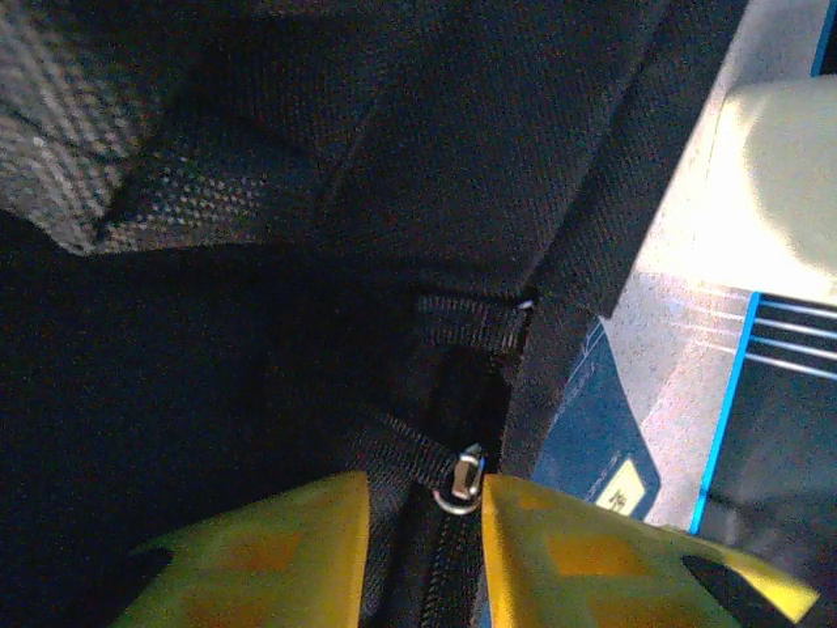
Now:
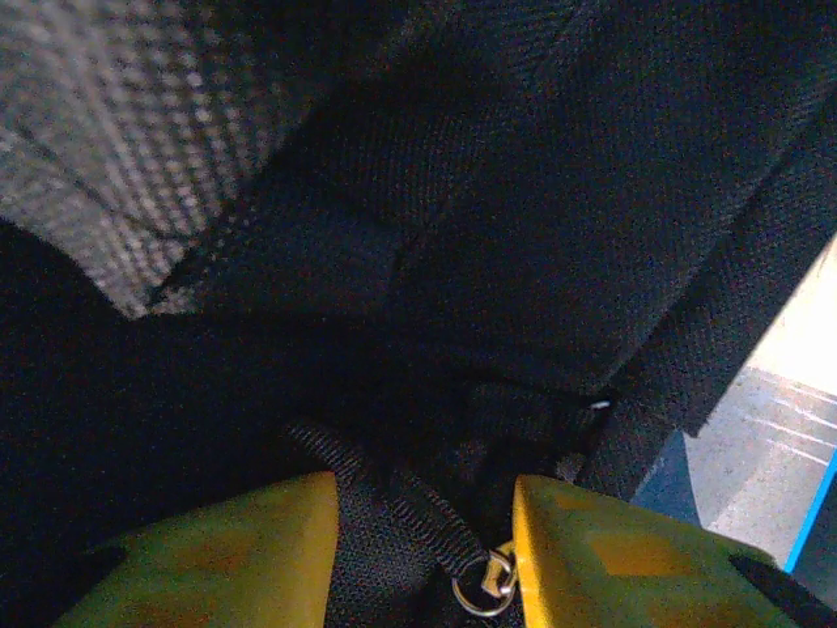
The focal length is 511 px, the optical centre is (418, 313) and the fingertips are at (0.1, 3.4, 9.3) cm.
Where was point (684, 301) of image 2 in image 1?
[581, 196]
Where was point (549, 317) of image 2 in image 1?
[466, 229]
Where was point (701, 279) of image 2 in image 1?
[592, 173]
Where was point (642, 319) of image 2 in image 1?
[548, 219]
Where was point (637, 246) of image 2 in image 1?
[532, 153]
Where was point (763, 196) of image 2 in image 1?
[633, 95]
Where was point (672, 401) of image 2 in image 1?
[586, 290]
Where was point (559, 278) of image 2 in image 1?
[468, 192]
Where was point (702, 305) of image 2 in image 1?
[598, 196]
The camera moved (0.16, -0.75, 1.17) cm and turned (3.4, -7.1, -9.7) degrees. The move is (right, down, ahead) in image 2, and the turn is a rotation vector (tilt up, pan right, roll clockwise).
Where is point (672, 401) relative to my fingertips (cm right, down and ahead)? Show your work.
Match in image 1: (586, 290)
Lens distortion: small
With the camera's turn undone = (586, 290) rotated by (-3.4, 7.1, 9.7) degrees = (658, 355)
Disparity in y = 355 - 401 = -46 px
Pixels from centre = 355 - 313 = 42 px
Depth = (focal length × move down - pixels from centre × move ahead) / disparity = (511 × (-0.75) - 42 × 1.17) / (-46) = (-383.25 - 49.14) / (-46) = -432.39 / (-46) = 9.4 cm
Right of the camera = (x - centre x) × depth / focal length = (672 - 418) × 9.4 / 511 = 4.7 cm
Down from the camera = (y - centre y) × depth / focal length = (401 - 313) × 9.4 / 511 = 1.6 cm
From the fingertips = (right, down, depth) - fingertips = (4.7, 1.6, 9.4) - (0.1, 3.4, 9.3) = (4.6, -1.8, 0.1) cm
Between the fingers? maybe
